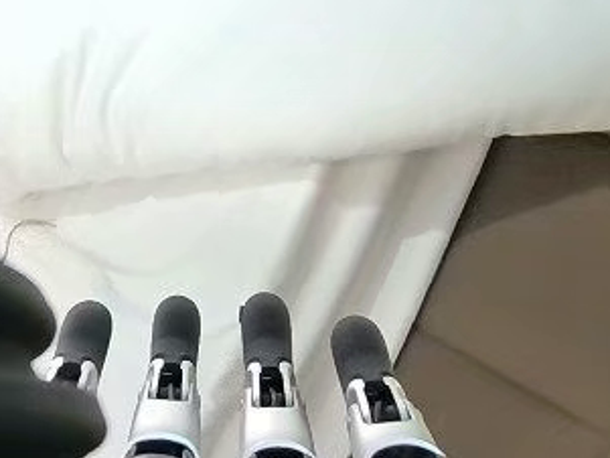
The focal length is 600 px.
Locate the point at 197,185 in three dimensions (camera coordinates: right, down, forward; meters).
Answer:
(-0.108, -0.044, 0.599)

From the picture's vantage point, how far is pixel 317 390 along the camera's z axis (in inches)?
22.82

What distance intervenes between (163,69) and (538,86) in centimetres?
29.1

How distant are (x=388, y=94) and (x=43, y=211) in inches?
23.88

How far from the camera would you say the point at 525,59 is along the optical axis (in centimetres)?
43.5

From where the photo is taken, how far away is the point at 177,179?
61.1 centimetres

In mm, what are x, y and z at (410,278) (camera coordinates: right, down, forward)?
(92, 47, 590)

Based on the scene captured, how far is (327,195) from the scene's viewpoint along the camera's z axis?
527mm

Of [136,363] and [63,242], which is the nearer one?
[136,363]

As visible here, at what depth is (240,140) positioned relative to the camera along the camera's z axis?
0.506m

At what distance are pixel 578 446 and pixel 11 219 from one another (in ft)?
2.713

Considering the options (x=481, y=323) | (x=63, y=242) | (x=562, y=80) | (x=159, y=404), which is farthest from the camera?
(x=63, y=242)

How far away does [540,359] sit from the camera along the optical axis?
1.778 feet

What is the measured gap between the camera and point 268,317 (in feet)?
0.547

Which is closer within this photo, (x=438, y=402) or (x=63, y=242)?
(x=438, y=402)

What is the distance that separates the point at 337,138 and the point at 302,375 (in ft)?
0.744

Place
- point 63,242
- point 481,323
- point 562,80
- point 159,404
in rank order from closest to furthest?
point 159,404, point 562,80, point 481,323, point 63,242

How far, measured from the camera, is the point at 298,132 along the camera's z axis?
47.9cm

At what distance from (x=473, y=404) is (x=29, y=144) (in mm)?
537

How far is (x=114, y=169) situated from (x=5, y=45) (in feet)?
0.713

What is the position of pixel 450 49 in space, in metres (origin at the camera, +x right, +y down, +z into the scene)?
(0.092, -0.119, 0.443)

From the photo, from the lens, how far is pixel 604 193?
528 millimetres

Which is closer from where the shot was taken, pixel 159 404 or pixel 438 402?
pixel 159 404
